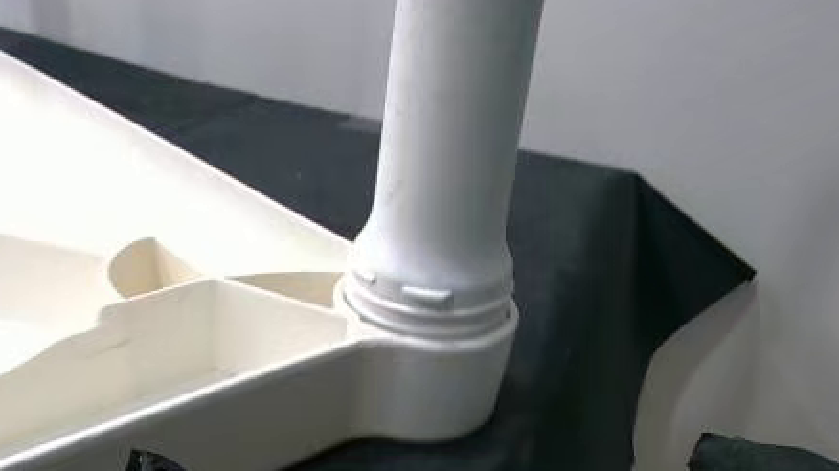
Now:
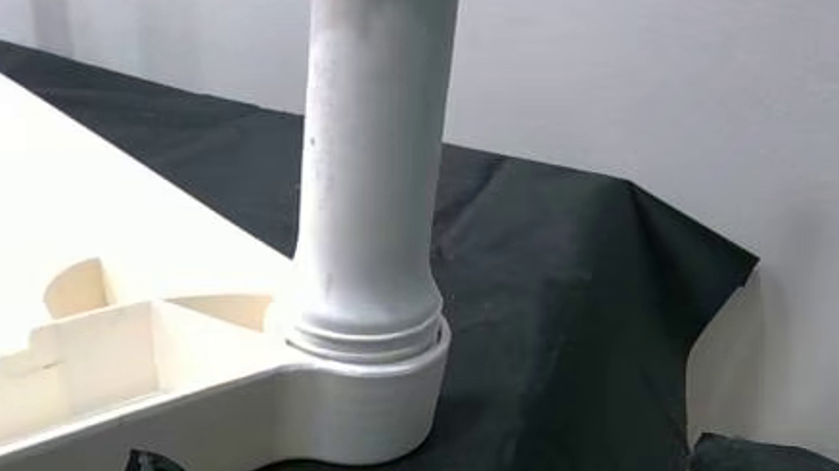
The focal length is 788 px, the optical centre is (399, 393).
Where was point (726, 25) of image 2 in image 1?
[735, 19]
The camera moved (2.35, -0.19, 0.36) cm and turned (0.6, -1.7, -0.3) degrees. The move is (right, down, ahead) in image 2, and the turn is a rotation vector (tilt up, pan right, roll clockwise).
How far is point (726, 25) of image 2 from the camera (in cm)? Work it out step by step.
Same point in image 1: (735, 19)
Lens distortion: small
With the camera's turn undone = (735, 19) rotated by (-0.6, 1.7, 0.3) degrees = (763, 26)
Parallax in x = 763 - 726 = 37 px
Pixels from centre = 763 - 399 = 364 px
Depth = (focal length · move right - pixels from centre · move ahead) / parallax = (788 · 2.35 - 364 · 0.36) / 37 = (1851.8 - 131.04) / 37 = 1720.76 / 37 = 46.5 cm
